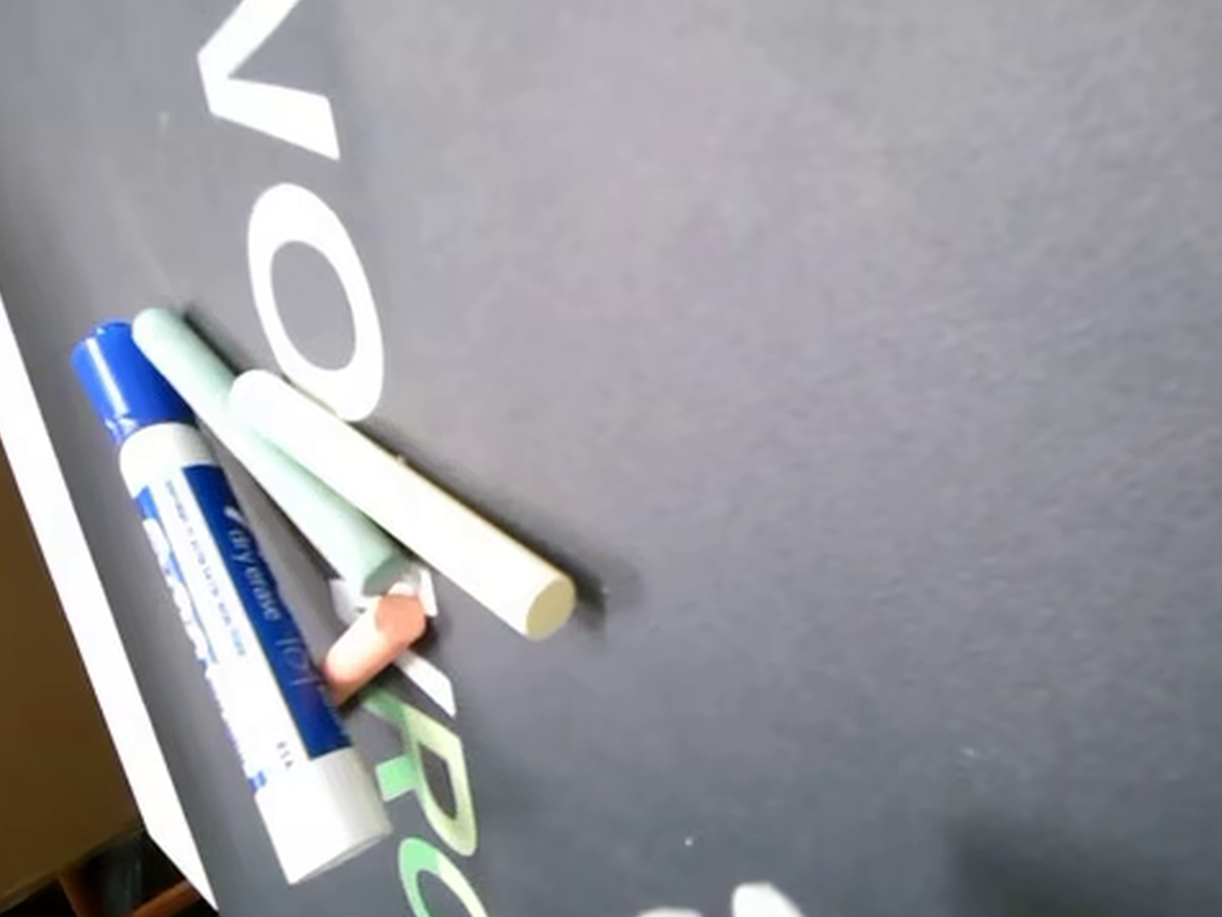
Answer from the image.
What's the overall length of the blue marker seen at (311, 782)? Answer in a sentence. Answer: In the real world, the longest dimension of the blue marker seen at (311, 782) is about 4.6 inches.
